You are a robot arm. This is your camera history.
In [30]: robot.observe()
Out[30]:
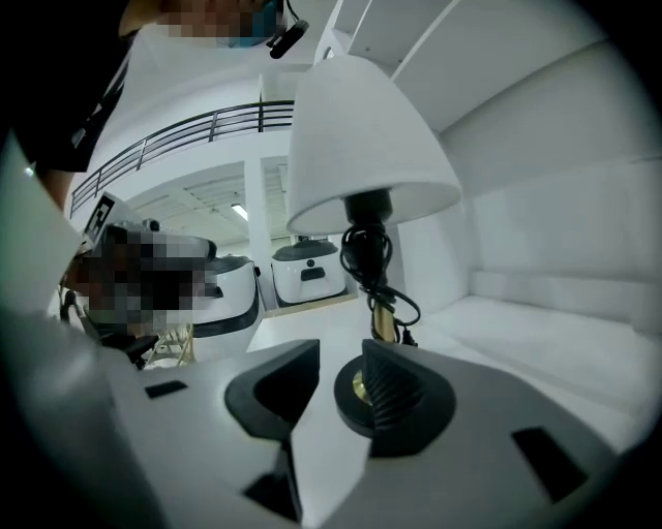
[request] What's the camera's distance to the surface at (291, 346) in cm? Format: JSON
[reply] {"estimate_cm": 8.9}
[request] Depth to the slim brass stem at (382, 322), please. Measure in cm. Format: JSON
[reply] {"estimate_cm": 14.1}
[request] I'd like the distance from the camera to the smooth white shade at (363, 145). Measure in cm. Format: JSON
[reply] {"estimate_cm": 7.3}
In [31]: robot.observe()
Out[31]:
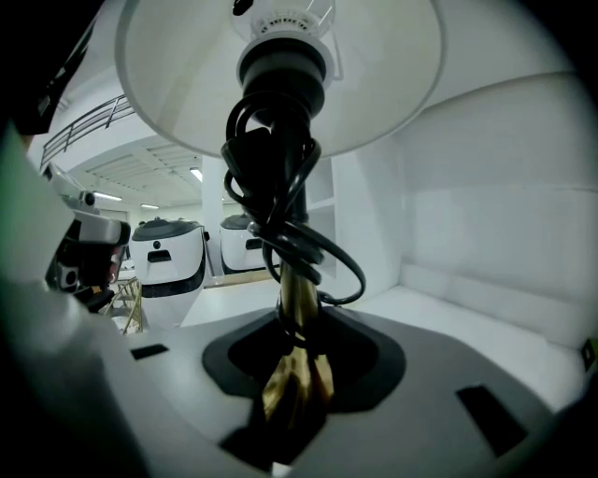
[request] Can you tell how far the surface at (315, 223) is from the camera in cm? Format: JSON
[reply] {"estimate_cm": 53.0}
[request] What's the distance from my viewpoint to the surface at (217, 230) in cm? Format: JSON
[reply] {"estimate_cm": 140.8}
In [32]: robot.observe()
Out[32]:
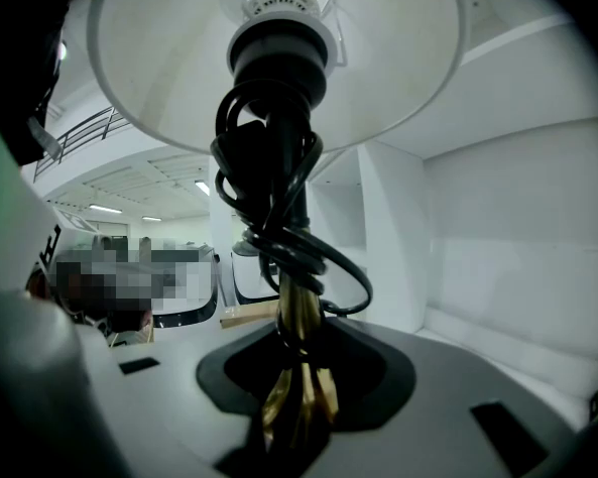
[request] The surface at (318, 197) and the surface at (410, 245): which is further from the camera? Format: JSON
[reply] {"estimate": "surface at (318, 197)"}
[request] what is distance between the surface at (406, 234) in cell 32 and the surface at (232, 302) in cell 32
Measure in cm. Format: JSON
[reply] {"estimate_cm": 140.9}
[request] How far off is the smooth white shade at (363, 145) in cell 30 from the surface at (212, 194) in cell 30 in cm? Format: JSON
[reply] {"estimate_cm": 364.1}
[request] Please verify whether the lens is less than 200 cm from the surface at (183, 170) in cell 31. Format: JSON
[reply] {"estimate": false}
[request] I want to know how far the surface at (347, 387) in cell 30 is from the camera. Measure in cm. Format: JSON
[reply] {"estimate_cm": 15.4}
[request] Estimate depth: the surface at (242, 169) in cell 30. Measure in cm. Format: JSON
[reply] {"estimate_cm": 188.9}
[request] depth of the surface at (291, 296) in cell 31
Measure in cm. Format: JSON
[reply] {"estimate_cm": 7.7}
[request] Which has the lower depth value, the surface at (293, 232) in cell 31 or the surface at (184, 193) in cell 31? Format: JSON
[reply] {"estimate": "surface at (293, 232) in cell 31"}
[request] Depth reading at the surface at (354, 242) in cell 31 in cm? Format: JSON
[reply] {"estimate_cm": 27.8}
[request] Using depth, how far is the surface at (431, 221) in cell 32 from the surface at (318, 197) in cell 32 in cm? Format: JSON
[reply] {"estimate_cm": 35.3}
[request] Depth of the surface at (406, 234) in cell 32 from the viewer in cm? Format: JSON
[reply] {"estimate_cm": 28.9}
